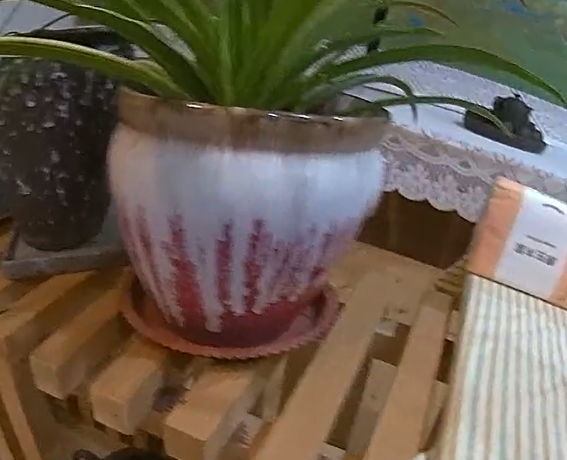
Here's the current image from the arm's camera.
20 cm — is the slatted wooden bench seen at (x=232, y=376) closer than that to the camera?
1. No 2. Yes
1. No
What's the range from the camera to the red-and-white plant pot seen at (x=240, y=222)?
1. 38.9 cm 2. 22.3 cm 3. 12.8 cm
2. 22.3 cm
Tell me the distance from the viewpoint to pixel (x=507, y=414).
1. 15.7 cm 2. 23.5 cm 3. 10.5 cm
2. 23.5 cm
Judge whether pixel (x=152, y=271) lies more than 18 cm away from the camera.
1. Yes 2. No
1. Yes
What is the Euclidean distance between the slatted wooden bench seen at (x=232, y=376) and the red-and-white plant pot seen at (x=240, y=222)?
1. 3.1 cm 2. 10.4 cm 3. 1.7 cm 4. 5.7 cm
2. 10.4 cm
Work out how far pixel (x=466, y=212) is from the camera's viewpoint.
1. 22.1 cm 2. 48.4 cm 3. 232.8 cm 4. 106.1 cm
4. 106.1 cm
